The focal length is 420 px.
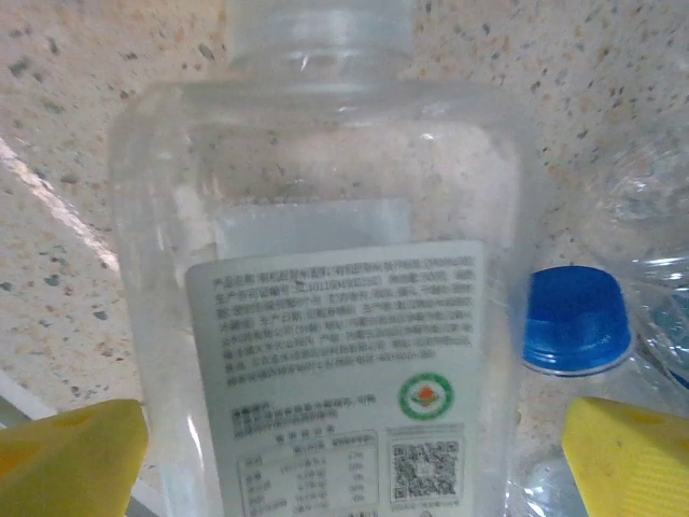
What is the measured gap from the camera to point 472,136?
0.134 m

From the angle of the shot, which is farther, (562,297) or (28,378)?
(28,378)

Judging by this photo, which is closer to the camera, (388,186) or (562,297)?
(562,297)

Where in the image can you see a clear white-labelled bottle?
(323, 215)

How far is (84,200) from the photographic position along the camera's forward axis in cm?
12.0

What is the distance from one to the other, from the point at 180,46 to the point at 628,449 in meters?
0.137

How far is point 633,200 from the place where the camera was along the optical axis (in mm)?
150

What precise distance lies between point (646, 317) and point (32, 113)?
0.219 meters

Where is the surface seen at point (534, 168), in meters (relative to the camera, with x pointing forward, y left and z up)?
(0.141, -0.063, 0.032)

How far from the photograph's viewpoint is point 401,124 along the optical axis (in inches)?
5.08

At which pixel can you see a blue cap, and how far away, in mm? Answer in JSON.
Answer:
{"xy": [576, 320], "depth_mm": 105}

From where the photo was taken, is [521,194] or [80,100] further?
[521,194]

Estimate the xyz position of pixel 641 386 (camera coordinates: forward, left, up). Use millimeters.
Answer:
(175, -124, -52)

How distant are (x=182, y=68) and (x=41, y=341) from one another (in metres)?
0.093

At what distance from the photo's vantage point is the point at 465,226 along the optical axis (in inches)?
5.58

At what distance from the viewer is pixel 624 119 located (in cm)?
14.1

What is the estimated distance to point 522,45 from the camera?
0.422ft

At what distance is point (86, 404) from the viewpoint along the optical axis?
0.447 feet
